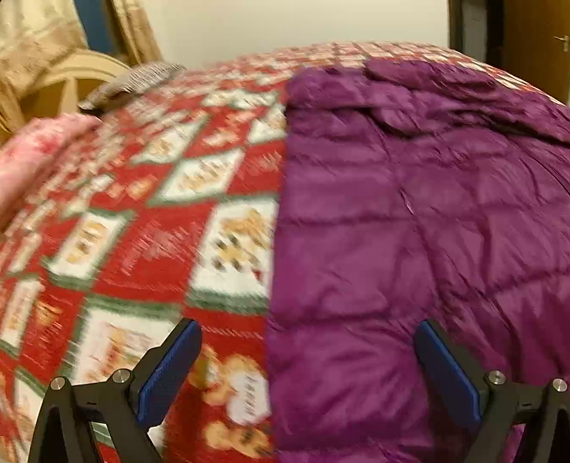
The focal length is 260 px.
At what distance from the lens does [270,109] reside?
1.207 ft

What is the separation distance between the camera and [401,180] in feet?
0.534

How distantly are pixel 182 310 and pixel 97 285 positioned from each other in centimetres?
8.6

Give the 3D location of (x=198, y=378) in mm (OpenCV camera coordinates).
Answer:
(-45, 72, 111)

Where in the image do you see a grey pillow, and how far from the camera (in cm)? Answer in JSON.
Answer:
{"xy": [130, 83], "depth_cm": 99.8}

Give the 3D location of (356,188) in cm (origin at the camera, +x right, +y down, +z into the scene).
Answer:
(4.6, -2.8, 16.4)

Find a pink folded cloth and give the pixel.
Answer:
(19, 167)

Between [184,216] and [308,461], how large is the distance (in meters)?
0.188

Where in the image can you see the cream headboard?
[48, 91]

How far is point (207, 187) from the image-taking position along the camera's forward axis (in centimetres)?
23.0

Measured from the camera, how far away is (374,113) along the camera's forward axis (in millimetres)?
232

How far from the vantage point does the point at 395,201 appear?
151 mm

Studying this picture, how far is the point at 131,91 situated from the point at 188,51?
1.253 meters

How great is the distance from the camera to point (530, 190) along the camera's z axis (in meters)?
0.124

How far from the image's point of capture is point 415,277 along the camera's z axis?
11.4 cm

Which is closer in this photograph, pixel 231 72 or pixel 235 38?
pixel 231 72

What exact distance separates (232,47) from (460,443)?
2495mm

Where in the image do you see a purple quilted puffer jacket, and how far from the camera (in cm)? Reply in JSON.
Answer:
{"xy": [453, 227], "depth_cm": 12.6}

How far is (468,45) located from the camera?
2484 mm

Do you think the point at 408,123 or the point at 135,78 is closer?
the point at 408,123
